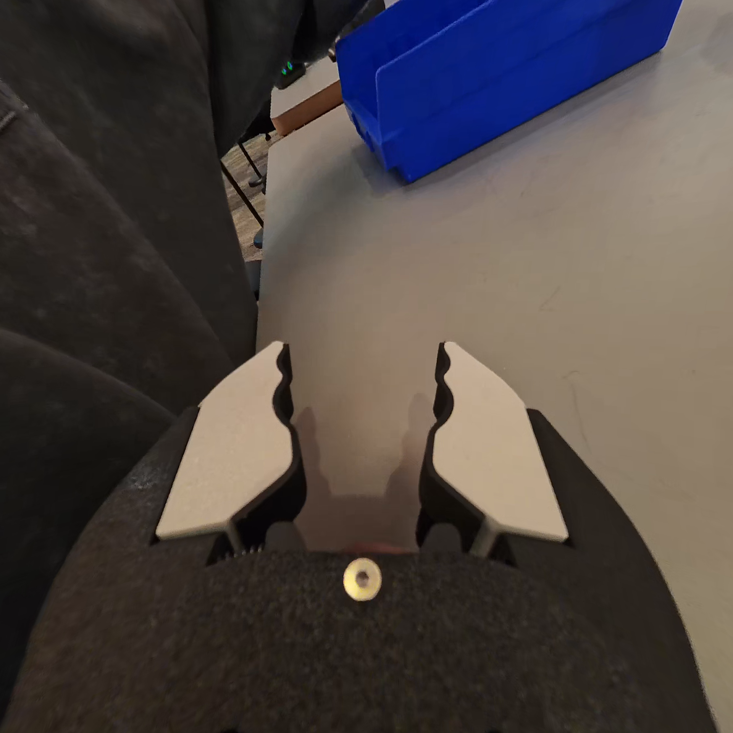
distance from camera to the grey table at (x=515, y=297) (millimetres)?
210
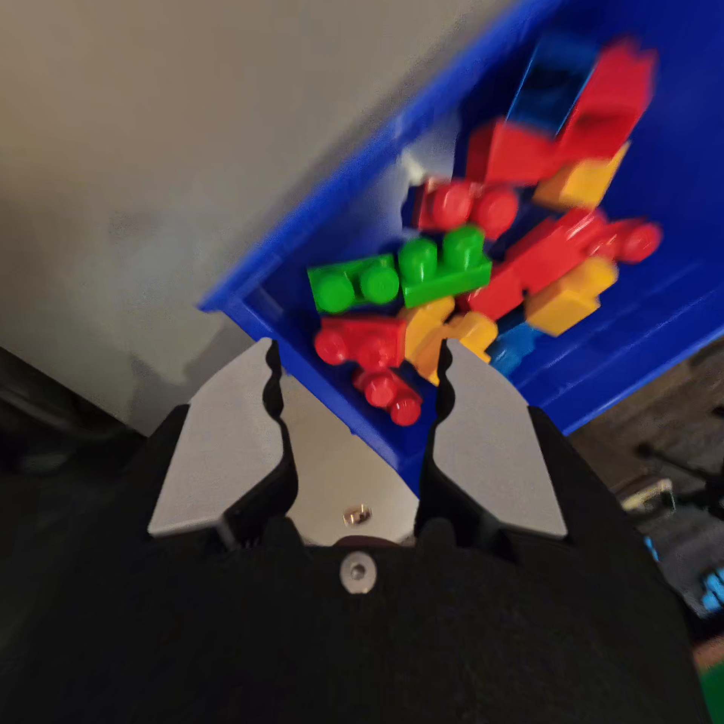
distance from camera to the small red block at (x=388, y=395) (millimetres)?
250
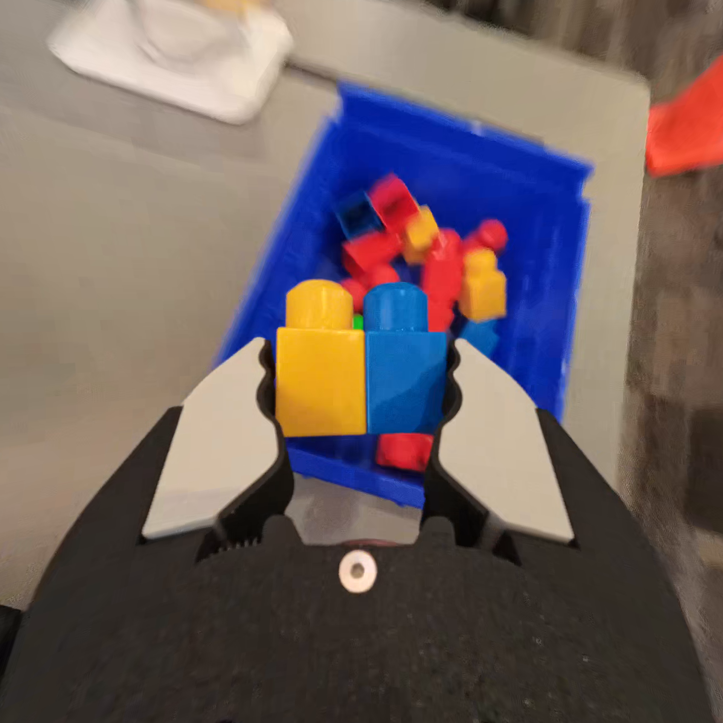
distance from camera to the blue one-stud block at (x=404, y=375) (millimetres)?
111
